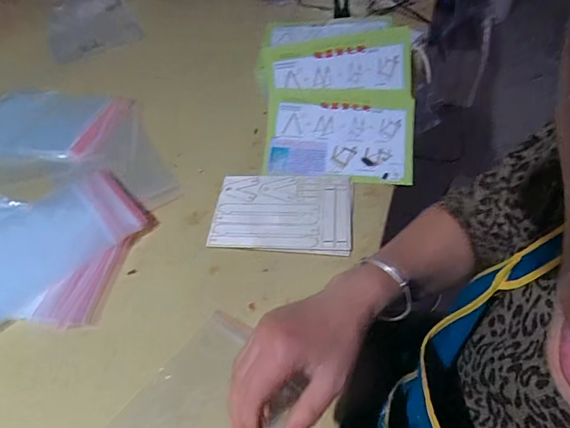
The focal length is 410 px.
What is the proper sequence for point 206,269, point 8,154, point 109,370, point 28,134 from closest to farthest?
point 109,370 → point 206,269 → point 8,154 → point 28,134

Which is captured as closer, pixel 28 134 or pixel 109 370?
pixel 109 370

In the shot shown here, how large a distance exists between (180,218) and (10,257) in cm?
22.1

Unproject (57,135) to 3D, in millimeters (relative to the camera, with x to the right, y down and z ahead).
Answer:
(-479, -165, 863)

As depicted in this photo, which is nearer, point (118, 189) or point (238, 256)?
point (238, 256)

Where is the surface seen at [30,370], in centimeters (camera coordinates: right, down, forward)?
(-27.1, 16.7, 43.8)

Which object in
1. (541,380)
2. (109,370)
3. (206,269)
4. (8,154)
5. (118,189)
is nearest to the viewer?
(541,380)

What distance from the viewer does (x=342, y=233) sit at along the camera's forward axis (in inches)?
20.08

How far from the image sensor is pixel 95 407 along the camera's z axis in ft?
1.339

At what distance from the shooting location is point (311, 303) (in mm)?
367

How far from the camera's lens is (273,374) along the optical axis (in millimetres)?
308

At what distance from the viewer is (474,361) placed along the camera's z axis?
1.060 feet

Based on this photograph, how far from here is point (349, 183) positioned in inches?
22.48

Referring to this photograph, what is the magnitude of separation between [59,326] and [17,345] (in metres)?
0.045

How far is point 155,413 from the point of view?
1.307 feet

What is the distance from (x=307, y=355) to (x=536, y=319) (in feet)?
0.534

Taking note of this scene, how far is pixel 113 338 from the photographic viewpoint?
45.3 centimetres

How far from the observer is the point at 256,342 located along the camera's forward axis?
332mm

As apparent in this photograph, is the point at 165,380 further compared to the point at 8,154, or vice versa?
the point at 8,154

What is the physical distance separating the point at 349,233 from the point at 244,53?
2.858 ft

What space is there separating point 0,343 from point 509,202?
0.538 meters

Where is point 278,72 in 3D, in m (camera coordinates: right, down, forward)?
(-0.010, -0.216, 0.625)

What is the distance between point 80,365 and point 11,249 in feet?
0.676
